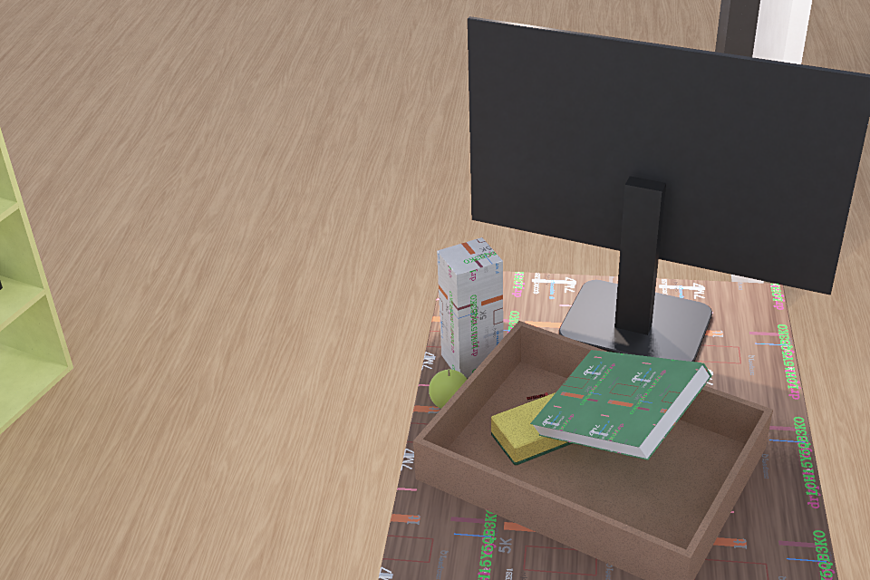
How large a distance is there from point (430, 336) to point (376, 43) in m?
3.104

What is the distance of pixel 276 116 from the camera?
4.278m

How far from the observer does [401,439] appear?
2.899m

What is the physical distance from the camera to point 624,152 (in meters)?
1.672

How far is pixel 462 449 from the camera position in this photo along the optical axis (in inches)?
64.59

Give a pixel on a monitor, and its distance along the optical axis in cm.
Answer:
(662, 168), 166.1 cm

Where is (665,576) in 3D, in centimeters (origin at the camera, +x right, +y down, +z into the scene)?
(28.8, 35.8, 142.5)

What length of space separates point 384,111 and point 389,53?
1.637 feet

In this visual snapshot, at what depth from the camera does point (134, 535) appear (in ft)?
8.792

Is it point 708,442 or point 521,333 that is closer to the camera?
point 708,442

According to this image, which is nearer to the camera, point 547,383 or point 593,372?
point 593,372

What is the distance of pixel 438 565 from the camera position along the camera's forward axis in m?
1.480

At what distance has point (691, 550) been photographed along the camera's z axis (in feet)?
4.561

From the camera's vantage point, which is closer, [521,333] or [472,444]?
[472,444]

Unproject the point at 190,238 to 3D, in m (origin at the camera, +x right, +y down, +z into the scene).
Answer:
(-0.781, -0.164, 3.653)

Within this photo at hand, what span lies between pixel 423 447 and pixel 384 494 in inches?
48.68

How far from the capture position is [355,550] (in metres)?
2.618

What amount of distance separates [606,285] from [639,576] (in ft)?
1.979
